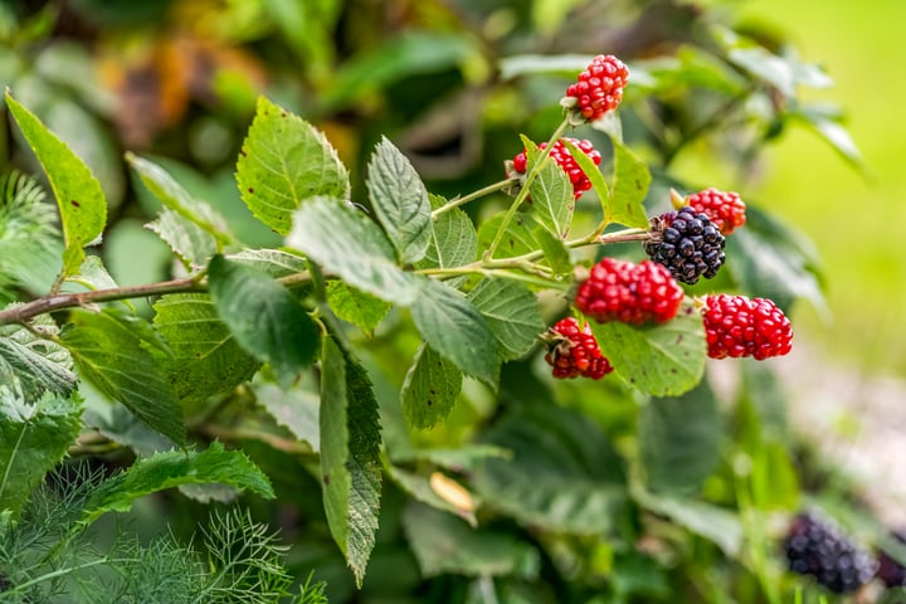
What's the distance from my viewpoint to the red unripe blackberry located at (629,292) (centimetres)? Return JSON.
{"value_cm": 26.5}
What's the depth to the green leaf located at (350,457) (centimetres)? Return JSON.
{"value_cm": 28.7}
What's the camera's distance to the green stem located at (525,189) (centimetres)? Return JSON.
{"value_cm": 28.1}
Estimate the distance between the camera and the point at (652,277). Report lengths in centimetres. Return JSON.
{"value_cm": 26.5}
